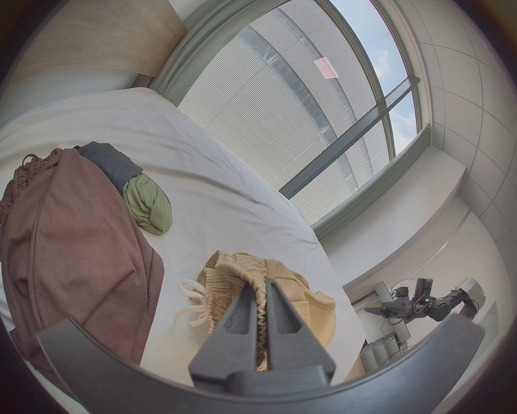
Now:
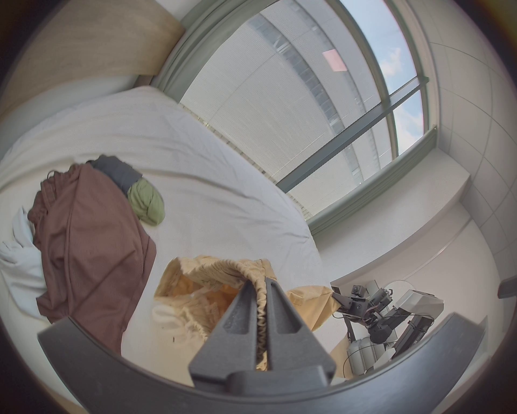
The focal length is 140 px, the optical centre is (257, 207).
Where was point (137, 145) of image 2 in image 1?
[136, 140]
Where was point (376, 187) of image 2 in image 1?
[376, 188]
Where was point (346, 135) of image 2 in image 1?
[343, 141]
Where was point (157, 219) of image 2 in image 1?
[163, 226]
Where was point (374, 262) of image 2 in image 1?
[381, 263]
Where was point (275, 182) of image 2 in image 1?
[277, 189]
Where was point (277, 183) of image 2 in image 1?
[279, 191]
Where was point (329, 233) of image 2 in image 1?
[333, 238]
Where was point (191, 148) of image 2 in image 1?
[195, 149]
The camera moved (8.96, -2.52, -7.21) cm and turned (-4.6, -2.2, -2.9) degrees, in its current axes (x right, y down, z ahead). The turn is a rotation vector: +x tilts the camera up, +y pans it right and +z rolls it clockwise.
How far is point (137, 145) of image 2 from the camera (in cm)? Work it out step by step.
Same point in image 1: (136, 140)
Lens distortion: too large to triangulate
Depth: about 38.4 cm
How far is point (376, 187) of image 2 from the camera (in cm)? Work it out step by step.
Same point in image 1: (376, 188)
Lens distortion: too large to triangulate
Depth: about 156.6 cm
